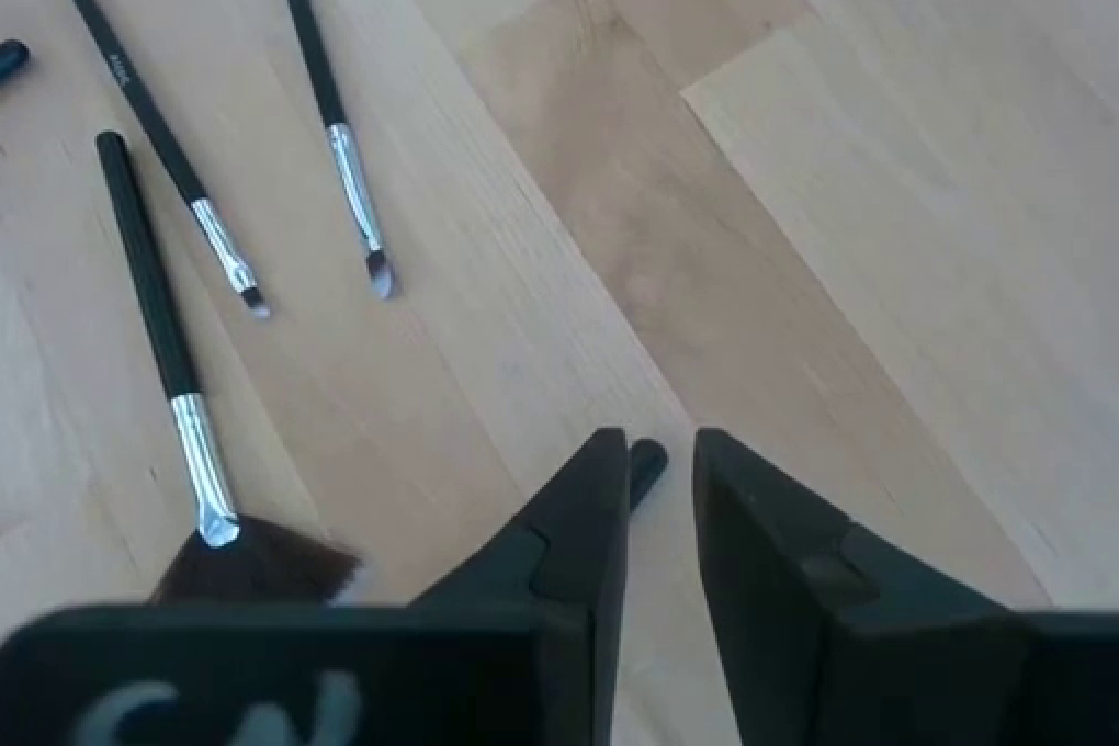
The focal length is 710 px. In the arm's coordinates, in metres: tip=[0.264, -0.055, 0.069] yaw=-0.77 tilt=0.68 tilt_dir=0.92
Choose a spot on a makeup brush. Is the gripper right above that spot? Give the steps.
Makeup brush: at (648, 468)
Going straight down, the gripper lands at: (670, 515)
Offset right in the image ~ -0.005 m
Offset up in the image ~ 0.011 m
Image right, in the arm's axes = (cos(yaw), sin(yaw)) = (cos(-0.77), sin(-0.77)) = (0.718, -0.696)
Image up, in the arm's axes = (-sin(yaw), cos(yaw)) = (0.696, 0.718)
Move = offset right * image right + offset up * image up = -0.005 * (0.718, -0.696) + 0.011 * (0.696, 0.718) = (0.004, 0.011) m
New position = tip + move = (0.264, -0.055) + (0.004, 0.011) = (0.268, -0.044) m
Length of the move = sqrt(0.004**2 + 0.011**2) = 0.012 m
Lined up (within 0.02 m)? 0.012 < 0.02, so yes
